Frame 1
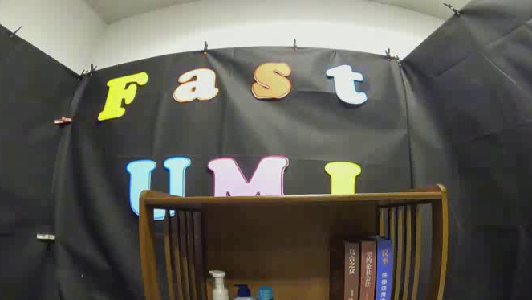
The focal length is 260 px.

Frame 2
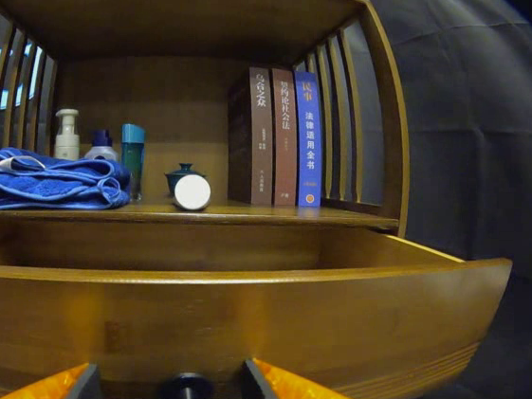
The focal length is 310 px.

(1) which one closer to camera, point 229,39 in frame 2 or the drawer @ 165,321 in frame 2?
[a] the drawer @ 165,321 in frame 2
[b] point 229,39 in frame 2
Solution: a
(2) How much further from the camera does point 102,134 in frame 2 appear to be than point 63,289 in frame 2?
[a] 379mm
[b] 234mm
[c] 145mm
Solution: a
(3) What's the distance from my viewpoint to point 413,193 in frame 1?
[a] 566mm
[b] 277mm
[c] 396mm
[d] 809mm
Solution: c
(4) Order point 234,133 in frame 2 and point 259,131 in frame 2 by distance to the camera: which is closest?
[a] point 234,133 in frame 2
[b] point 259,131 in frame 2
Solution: b
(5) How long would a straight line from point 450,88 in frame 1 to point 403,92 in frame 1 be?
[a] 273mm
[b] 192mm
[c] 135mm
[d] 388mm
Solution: a
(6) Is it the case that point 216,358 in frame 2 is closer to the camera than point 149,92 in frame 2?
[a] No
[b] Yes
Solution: b
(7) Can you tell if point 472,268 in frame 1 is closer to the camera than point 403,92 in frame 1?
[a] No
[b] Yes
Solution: b
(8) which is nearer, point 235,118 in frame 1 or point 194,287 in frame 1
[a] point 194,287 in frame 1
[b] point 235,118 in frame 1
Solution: a
